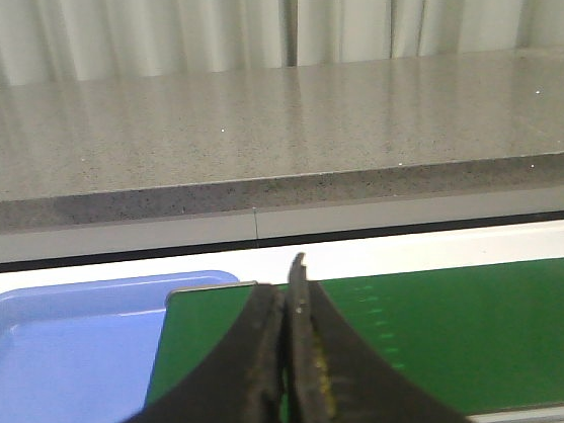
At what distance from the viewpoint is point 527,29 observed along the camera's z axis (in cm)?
114.7

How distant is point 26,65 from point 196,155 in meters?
0.660

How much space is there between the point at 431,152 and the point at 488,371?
0.342 metres

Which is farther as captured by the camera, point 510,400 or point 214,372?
point 510,400

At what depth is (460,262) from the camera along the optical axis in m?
0.566

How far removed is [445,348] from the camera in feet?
1.167

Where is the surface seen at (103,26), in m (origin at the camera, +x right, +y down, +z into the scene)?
(-0.383, -0.397, 1.068)

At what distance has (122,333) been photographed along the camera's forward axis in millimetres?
494

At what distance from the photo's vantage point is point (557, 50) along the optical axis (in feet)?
3.601

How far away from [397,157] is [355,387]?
565 mm

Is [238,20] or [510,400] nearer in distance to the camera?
[510,400]

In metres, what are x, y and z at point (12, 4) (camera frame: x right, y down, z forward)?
(-0.554, -0.426, 1.022)

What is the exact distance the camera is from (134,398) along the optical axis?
42.1 centimetres

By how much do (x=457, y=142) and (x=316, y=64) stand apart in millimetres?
570

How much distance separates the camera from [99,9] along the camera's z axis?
1049 mm

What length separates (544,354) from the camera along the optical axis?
34.4 cm

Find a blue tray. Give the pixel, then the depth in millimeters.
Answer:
(53, 363), 464 millimeters

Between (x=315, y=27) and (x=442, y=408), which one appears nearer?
(x=442, y=408)
